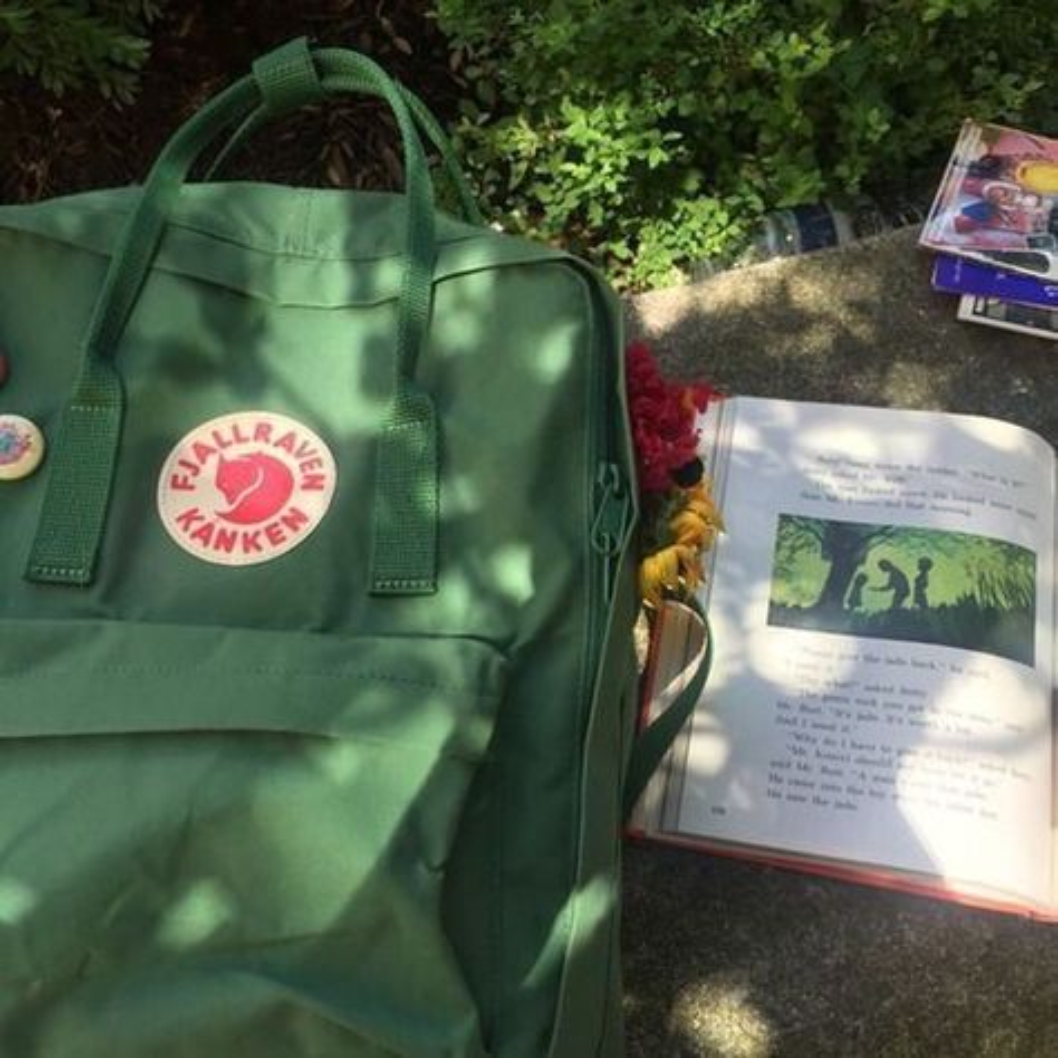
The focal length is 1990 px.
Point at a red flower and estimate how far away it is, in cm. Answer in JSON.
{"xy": [661, 418], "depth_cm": 81.0}
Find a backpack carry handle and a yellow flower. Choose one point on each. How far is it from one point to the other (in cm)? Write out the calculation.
Backpack carry handle: pixel (130, 275), depth ~ 76.4 cm
Yellow flower: pixel (681, 547), depth ~ 80.1 cm
Offset in the image plane ~ 23.9 cm
Depth offset = 80.1 - 76.4 = 3.7 cm
Straight-line distance = sqrt(offset in the image plane**2 + depth offset**2) = sqrt(23.9**2 + 3.7**2) = 24.2 cm
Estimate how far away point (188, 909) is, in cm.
68.7
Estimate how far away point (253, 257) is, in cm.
77.7
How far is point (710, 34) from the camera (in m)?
1.003
